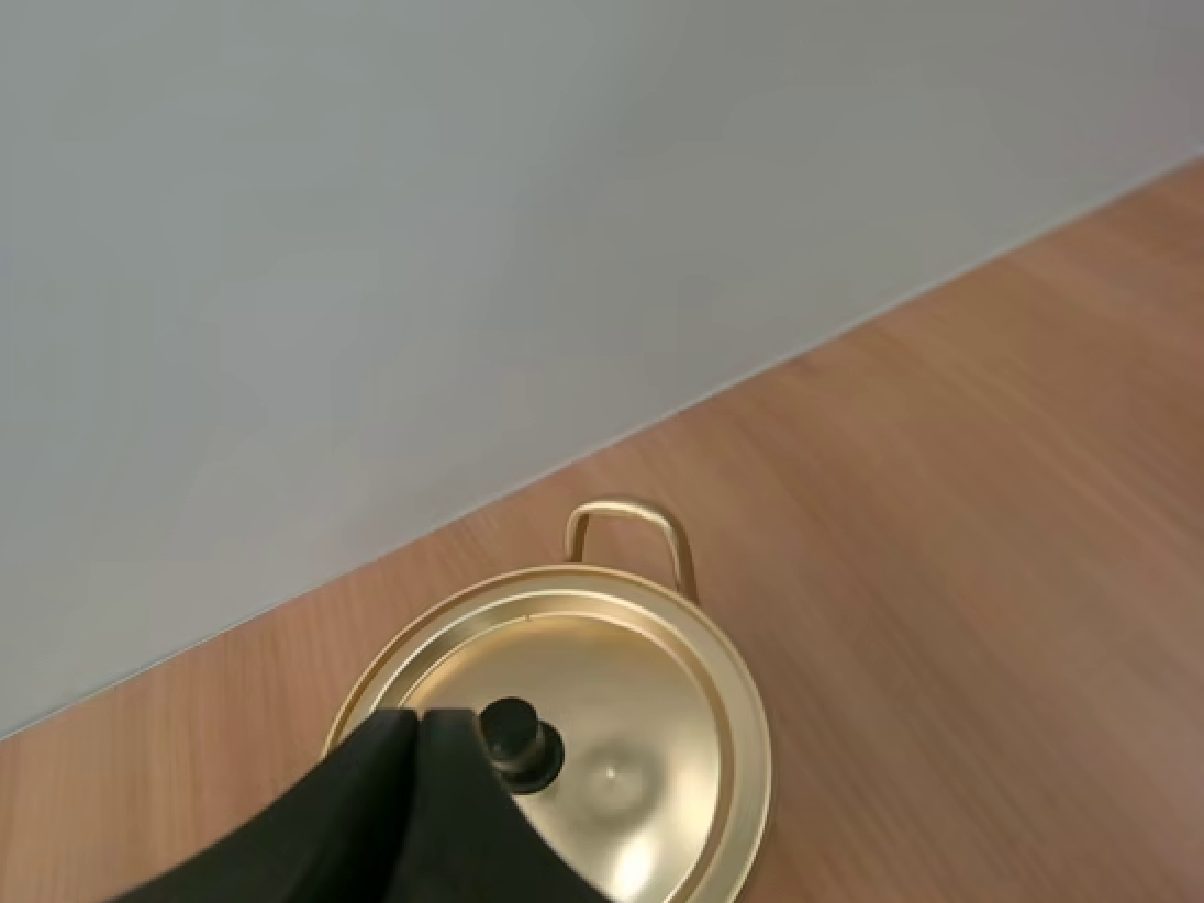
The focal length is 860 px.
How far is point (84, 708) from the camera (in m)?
0.491
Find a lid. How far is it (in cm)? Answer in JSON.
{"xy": [636, 756], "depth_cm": 28.9}
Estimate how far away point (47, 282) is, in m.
0.333
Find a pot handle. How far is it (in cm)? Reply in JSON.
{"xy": [605, 506], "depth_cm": 32.9}
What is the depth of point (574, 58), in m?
0.335
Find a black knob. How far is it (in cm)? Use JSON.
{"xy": [524, 745], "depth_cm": 27.3}
